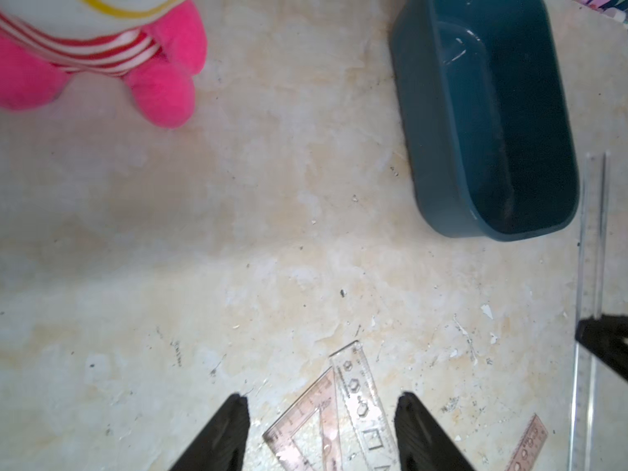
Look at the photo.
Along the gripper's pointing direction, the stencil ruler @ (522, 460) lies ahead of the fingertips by 4 inches.
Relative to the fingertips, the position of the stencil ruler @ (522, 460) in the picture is lower.
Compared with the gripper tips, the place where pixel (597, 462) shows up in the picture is lower.
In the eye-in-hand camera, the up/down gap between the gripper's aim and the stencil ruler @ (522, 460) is 10 inches down.
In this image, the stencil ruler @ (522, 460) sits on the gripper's right.
